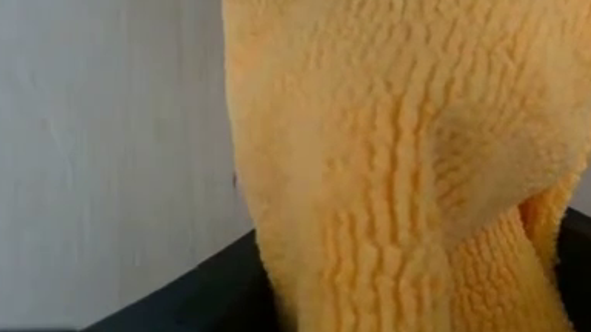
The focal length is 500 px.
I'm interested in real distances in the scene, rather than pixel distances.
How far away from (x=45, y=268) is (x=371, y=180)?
8.2 cm

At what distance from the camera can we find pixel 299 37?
0.08 m

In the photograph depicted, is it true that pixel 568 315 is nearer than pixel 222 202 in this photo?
Yes

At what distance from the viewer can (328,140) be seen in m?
0.07

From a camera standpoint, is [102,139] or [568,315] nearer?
[568,315]

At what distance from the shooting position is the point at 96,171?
0.382ft

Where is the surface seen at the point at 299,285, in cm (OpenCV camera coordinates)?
(0.1, 1.7, 7.5)

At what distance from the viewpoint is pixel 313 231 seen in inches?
2.87

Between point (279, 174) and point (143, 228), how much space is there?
0.05 metres

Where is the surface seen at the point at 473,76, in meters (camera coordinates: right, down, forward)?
(0.026, -0.013, 0.069)

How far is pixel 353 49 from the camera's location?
0.243ft

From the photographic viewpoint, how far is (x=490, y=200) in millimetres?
73

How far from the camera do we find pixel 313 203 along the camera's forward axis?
73 millimetres

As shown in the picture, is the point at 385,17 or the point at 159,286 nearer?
the point at 385,17

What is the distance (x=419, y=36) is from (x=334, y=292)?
3.9 cm

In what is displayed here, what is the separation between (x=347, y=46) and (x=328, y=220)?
26 mm

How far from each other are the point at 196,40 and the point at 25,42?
1.51 inches

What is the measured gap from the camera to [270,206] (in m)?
0.08

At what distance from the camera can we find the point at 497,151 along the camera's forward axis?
71mm

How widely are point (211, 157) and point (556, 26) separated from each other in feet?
0.24

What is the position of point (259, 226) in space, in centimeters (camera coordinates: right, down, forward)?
(-0.5, 1.0, 8.3)
